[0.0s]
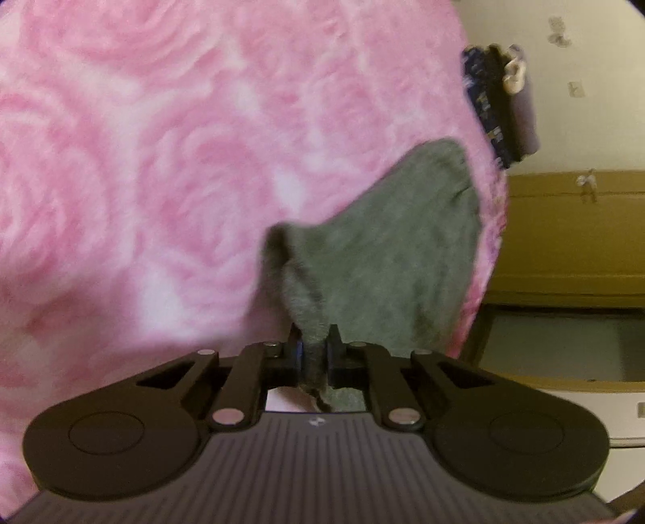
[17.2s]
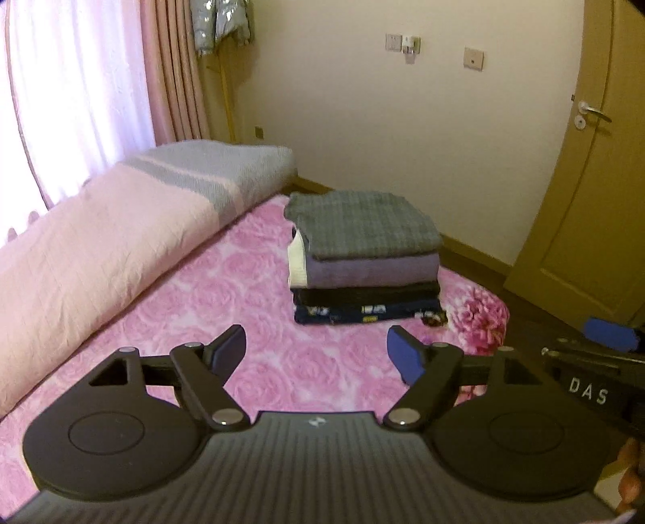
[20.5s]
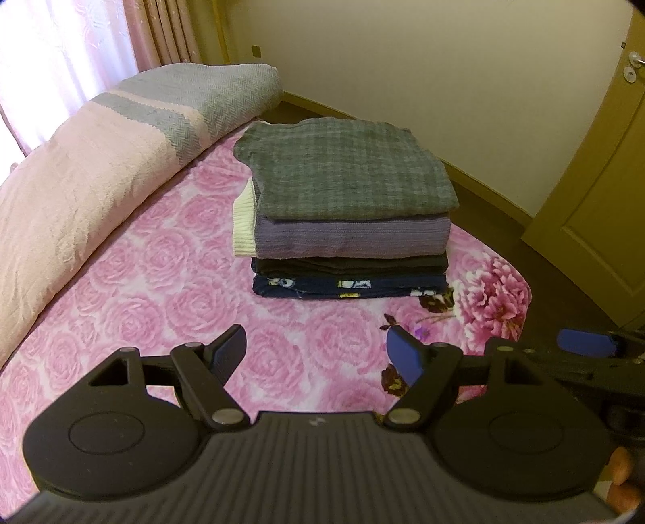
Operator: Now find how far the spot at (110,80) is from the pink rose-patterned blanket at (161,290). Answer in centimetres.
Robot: Around 139.8 cm
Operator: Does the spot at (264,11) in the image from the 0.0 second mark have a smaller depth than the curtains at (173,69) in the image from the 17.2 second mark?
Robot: Yep
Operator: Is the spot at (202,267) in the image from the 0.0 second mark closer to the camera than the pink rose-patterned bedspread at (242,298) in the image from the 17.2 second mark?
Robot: Yep
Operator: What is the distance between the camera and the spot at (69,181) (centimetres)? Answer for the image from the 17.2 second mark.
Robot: Around 118.4 cm
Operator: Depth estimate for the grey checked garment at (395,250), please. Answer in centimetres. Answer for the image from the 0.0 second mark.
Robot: Around 26.0 cm
